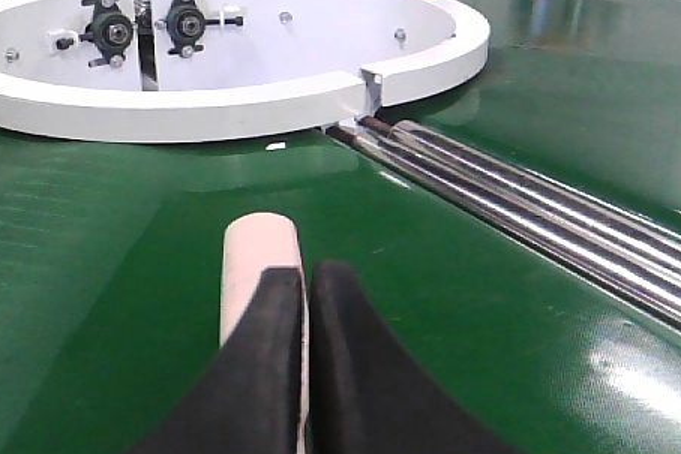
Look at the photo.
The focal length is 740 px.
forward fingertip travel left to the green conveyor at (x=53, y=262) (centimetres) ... 30.0
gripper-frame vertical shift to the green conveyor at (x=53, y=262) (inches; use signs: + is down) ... 6.6
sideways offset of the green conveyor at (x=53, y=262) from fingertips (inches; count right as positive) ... -5.9
